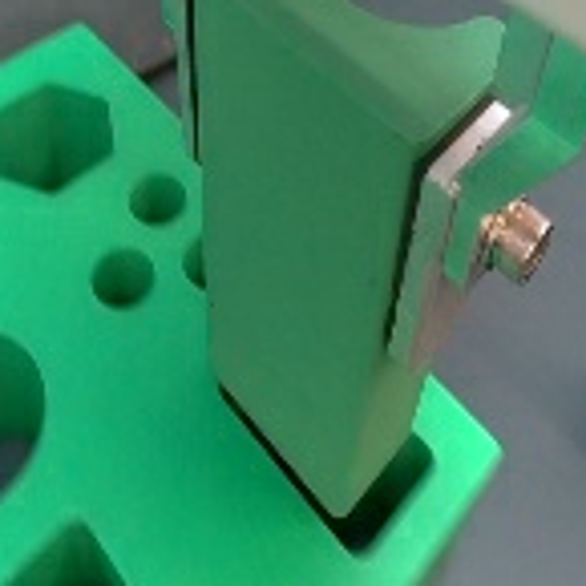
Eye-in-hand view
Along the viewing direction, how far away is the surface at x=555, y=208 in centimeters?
Around 33.8 cm.

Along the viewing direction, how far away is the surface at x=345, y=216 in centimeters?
Around 12.4 cm.

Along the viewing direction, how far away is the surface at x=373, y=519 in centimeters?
Around 22.8 cm.

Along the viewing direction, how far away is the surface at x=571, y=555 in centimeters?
Around 23.7 cm.

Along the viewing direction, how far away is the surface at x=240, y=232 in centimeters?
Around 15.2 cm.

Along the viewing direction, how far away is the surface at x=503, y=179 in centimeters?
Around 10.2 cm.

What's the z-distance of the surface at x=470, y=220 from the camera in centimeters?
Around 10.7 cm.

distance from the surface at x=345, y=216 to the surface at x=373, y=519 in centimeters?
Around 12.9 cm.

